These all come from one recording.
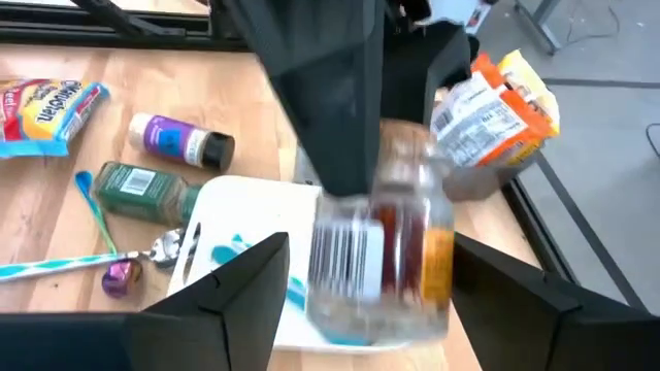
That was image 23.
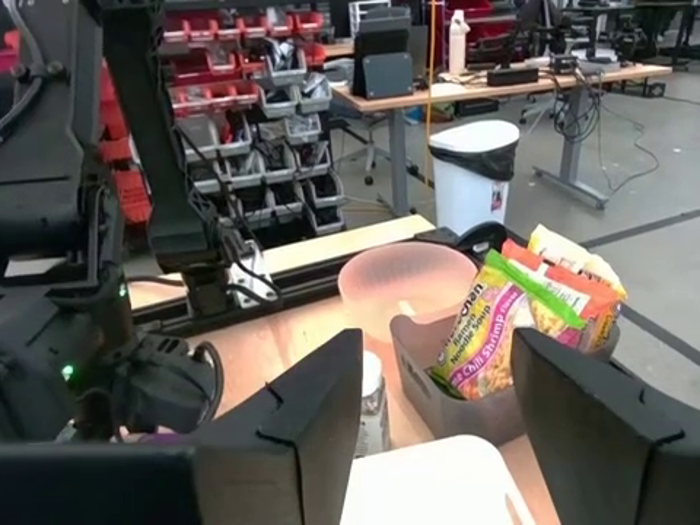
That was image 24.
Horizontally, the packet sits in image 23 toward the left.
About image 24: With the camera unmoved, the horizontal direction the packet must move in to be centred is left.
